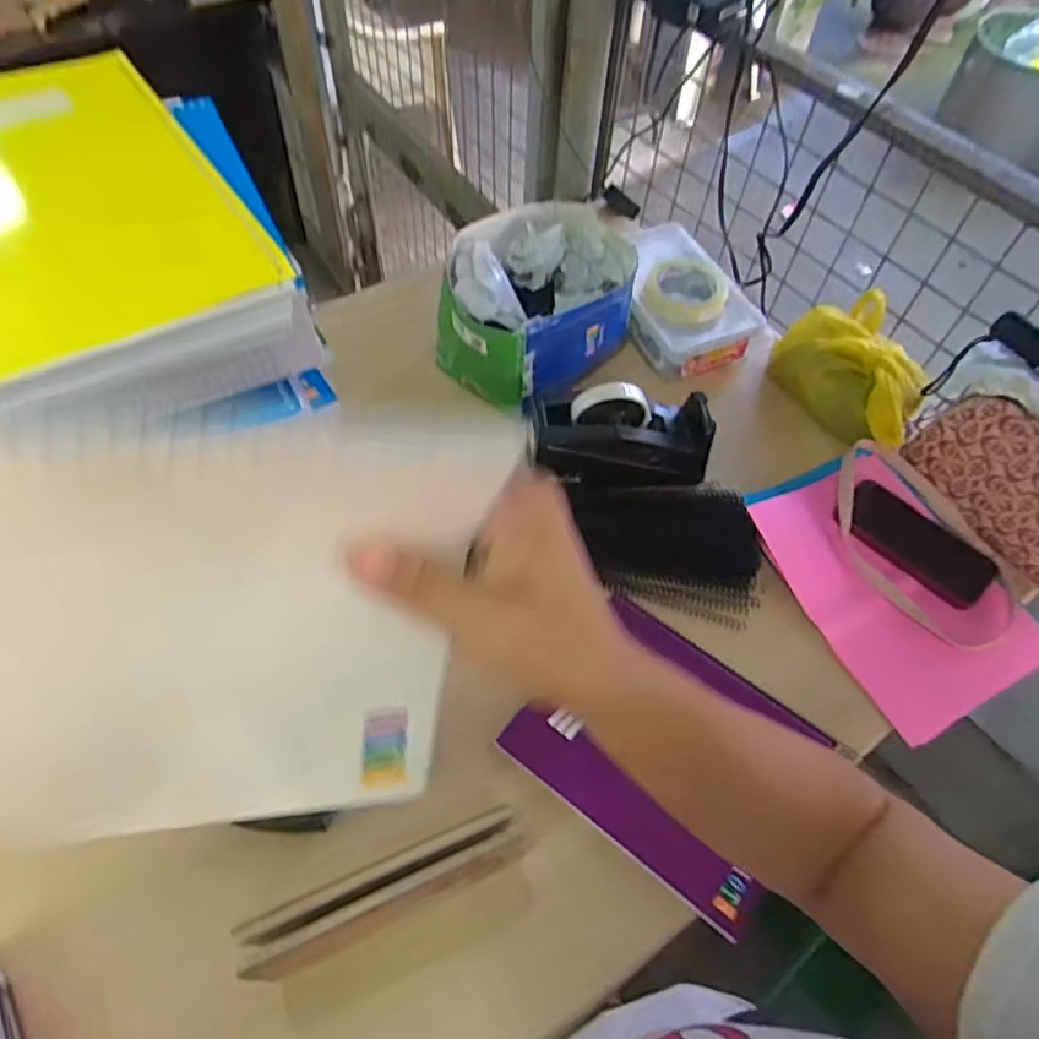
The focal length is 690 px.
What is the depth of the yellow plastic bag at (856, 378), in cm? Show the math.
Edge pixels: (790, 326), (905, 437)
True span ≈ 19.4 cm
Span in the image = √((905 − 790)² + (437 − 326)²) = 160 px
Distance from the camera = focal length × true span / span in the image = 690 × 19.4 / 160 = 83.7 cm
